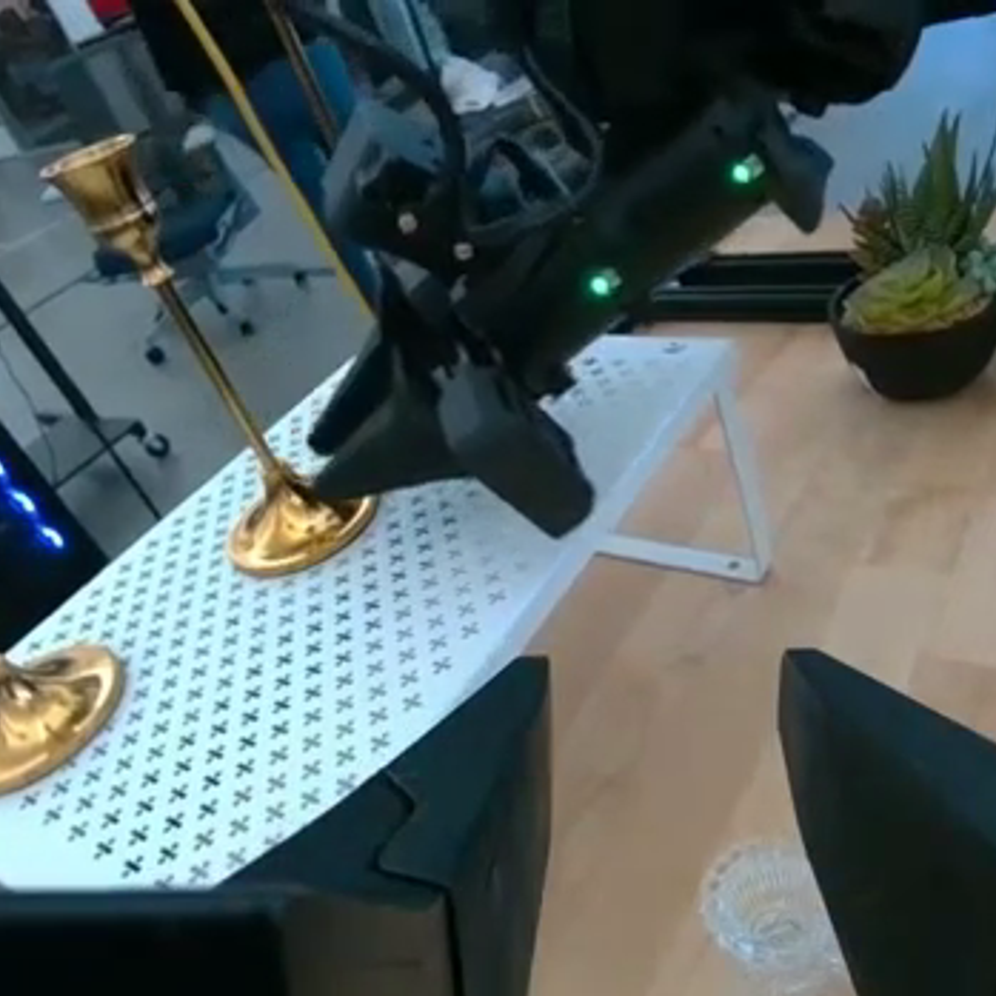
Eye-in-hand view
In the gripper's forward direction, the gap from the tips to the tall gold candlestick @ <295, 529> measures 25 cm.
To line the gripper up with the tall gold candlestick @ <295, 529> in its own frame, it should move 12 cm to the left and 7 cm down.
